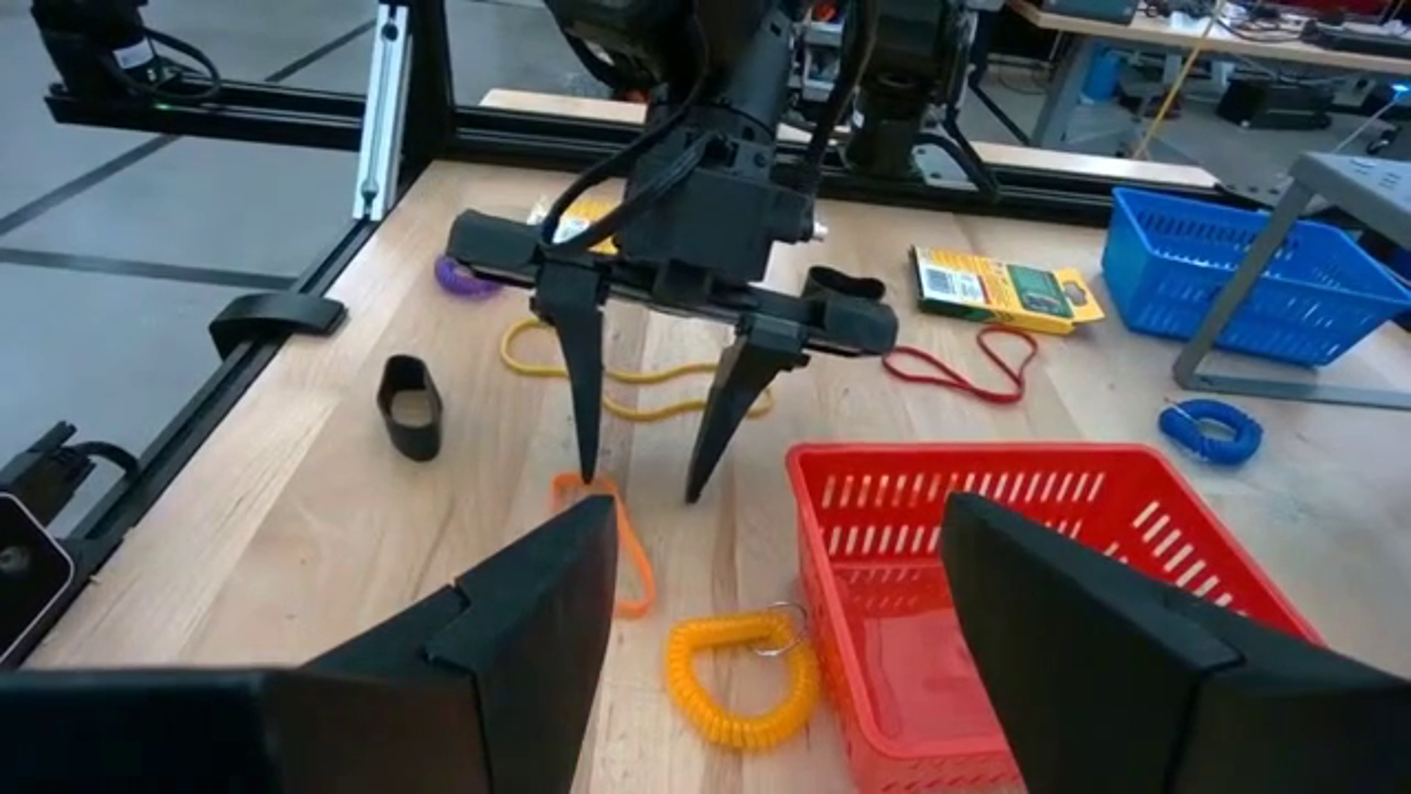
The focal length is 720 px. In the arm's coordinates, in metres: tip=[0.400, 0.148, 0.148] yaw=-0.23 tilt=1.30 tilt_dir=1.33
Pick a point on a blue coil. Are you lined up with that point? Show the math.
Blue coil: pixel (1222, 451)
Spot straight below the gripper: below the picture
Error right in the picture ≈ 0.263 m
Error up in the picture ≈ 0.204 m
Picture right, in the arm's axes = (cos(yaw), sin(yaw)) = (cos(-0.23), sin(-0.23)) = (0.974, -0.228)
Picture up, in the arm's axes = (-sin(yaw), cos(yaw)) = (0.228, 0.974)
Move = error right · picture right + error up · picture up = 0.263 · (0.974, -0.228) + 0.204 · (0.228, 0.974) = (0.303, 0.139) m
Goal = tip + move = (0.400, 0.148) + (0.303, 0.139) = (0.703, 0.287) m
Length of the move = √(0.303² + 0.139²) = 0.333 m
Lined up (within 0.02 m)? 0.333 ≥ 0.02, so no
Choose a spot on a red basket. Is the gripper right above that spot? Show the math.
Red basket: pixel (1105, 492)
Spot straight below the gripper: below the picture
Error right in the picture ≈ 0.157 m
Error up in the picture ≈ 0.134 m
Picture right, in the arm's axes = (cos(yaw), sin(yaw)) = (cos(-0.23), sin(-0.23)) = (0.974, -0.228)
Picture up, in the arm's axes = (-sin(yaw), cos(yaw)) = (0.228, 0.974)
Move = error right · picture right + error up · picture up = 0.157 · (0.974, -0.228) + 0.134 · (0.228, 0.974) = (0.183, 0.095) m
Goal = tip + move = (0.400, 0.148) + (0.183, 0.095) = (0.583, 0.243) m
Length of the move = √(0.183² + 0.095²) = 0.206 m
Lined up (within 0.02 m)? 0.206 ≥ 0.02, so no
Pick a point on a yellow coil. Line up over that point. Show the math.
Yellow coil: pixel (737, 731)
Spot straight below the gripper: below the picture
Error right in the picture ≈ 0.007 m
Error up in the picture ≈ 0.046 m
Picture right, in the arm's axes = (cos(yaw), sin(yaw)) = (cos(-0.23), sin(-0.23)) = (0.974, -0.228)
Picture up, in the arm's axes = (-sin(yaw), cos(yaw)) = (0.228, 0.974)
Move = error right · picture right + error up · picture up = 0.007 · (0.974, -0.228) + 0.046 · (0.228, 0.974) = (0.017, 0.043) m
Goal = tip + move = (0.400, 0.148) + (0.017, 0.043) = (0.417, 0.191) m
Length of the move = √(0.017² + 0.043²) = 0.046 m
Lined up before moving (within 0.02 m)? 0.046 ≥ 0.02, so no
